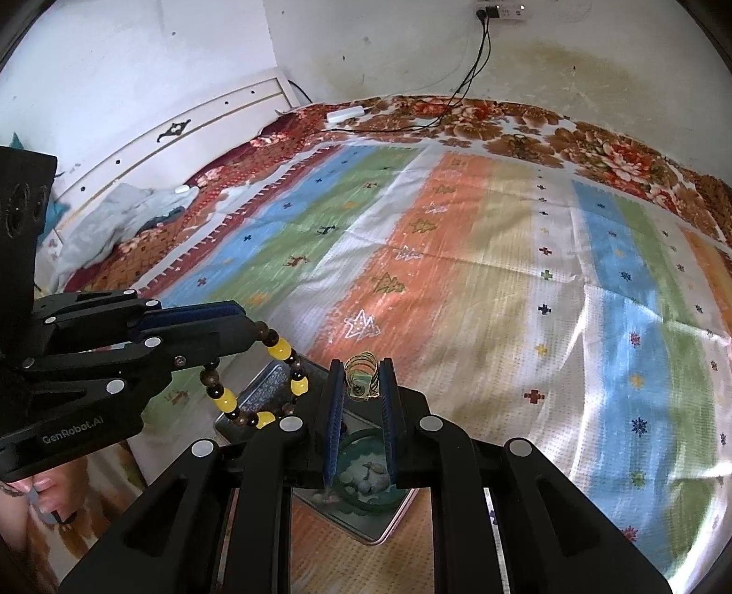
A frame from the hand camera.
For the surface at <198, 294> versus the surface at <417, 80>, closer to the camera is the surface at <198, 294>.
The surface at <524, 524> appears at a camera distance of 40 millimetres.
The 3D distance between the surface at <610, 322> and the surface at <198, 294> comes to 559 millimetres.
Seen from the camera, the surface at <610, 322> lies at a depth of 254 millimetres.
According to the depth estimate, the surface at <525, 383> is 238 millimetres from the camera.
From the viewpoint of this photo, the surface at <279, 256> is 417 millimetres away.
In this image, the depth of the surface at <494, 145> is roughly 656 millimetres.
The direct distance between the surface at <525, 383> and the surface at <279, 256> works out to 364 millimetres.
